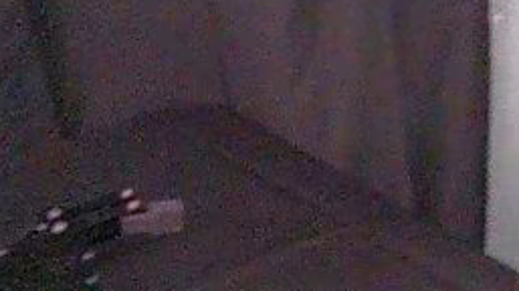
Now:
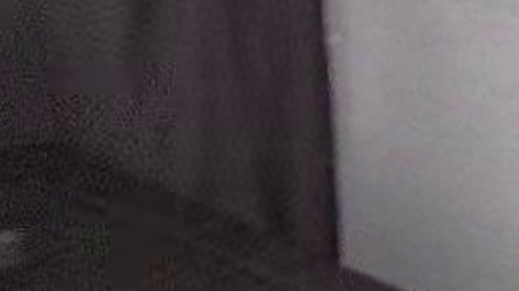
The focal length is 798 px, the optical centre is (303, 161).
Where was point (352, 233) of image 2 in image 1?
[500, 215]
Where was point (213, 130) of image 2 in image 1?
[368, 100]
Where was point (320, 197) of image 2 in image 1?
[469, 173]
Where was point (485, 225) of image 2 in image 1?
out of view
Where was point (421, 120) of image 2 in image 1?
out of view
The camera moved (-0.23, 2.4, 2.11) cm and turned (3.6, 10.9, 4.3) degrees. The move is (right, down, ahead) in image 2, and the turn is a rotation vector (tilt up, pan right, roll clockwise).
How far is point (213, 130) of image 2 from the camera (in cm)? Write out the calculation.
Match in image 1: (368, 100)
Lens distortion: small
With the camera's turn undone = (368, 100) rotated by (-3.6, -10.9, -4.3) degrees = (213, 151)
Parallax in y = 151 − 130 = 21 px
Pixels from centre = 151 − 161 = -10 px
Depth = (focal length × move down − pixels from centre × move ahead) / parallax = (798 × 2.4 − (-10) × 2.11) / 21 = (1915.2 − (-21.1)) / 21 = 1936.3 / 21 = 92.2 cm
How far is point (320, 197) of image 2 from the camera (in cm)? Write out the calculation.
Match in image 1: (469, 173)
Lens distortion: small
With the camera's turn undone = (469, 173) rotated by (-3.6, -10.9, -4.3) degrees = (317, 216)
Parallax in y = 216 − 197 = 19 px
Pixels from centre = 216 − 161 = 55 px
Depth = (focal length × move down − pixels from centre × move ahead) / parallax = (798 × 2.4 − 55 × 2.11) / 19 = (1915.2 − 116.05) / 19 = 1799.15 / 19 = 94.7 cm
